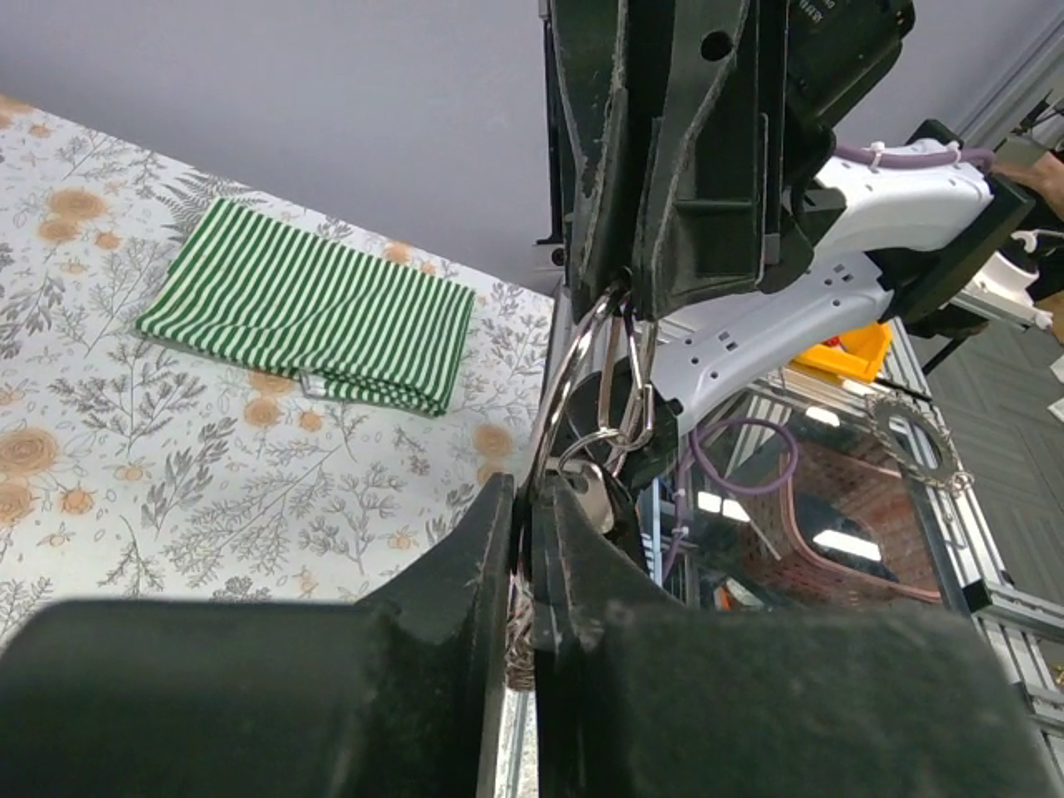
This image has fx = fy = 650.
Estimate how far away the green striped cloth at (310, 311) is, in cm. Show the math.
Actual size ≈ 26.9 cm
Edges: (173, 261), (457, 365)
Size in pixels = √((457 - 173)² + (365 - 261)²) = 302 px
Depth = focal length · actual size / size in pixels = 650 · 26.9 / 302 = 57.9 cm
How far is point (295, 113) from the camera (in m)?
0.692
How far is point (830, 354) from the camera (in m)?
0.856
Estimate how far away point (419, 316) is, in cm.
64.7
